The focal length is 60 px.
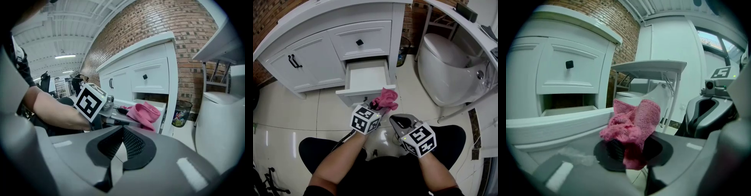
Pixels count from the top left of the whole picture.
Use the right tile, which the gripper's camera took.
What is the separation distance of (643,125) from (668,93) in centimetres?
56.4

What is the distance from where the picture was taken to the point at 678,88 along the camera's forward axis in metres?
0.397

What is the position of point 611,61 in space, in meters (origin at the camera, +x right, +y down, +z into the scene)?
(-0.105, -0.222, 0.295)

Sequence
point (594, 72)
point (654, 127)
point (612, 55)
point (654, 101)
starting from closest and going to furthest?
1. point (654, 127)
2. point (594, 72)
3. point (612, 55)
4. point (654, 101)

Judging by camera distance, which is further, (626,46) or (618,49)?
(626,46)

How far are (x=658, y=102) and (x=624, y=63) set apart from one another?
1.660 feet

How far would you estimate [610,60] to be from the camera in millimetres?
287

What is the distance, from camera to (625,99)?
58.7 centimetres

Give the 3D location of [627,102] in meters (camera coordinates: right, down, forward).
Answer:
(-0.015, 0.031, 0.577)

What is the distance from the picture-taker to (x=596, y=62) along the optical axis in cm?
23.5

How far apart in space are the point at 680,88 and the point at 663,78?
0.380 metres

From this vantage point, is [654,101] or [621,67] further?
[621,67]

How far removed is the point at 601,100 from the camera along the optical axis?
1.011ft

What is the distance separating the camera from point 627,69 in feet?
2.105

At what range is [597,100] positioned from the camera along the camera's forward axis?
0.969 feet

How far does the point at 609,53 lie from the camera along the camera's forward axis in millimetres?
266

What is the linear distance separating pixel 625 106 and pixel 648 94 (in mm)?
443
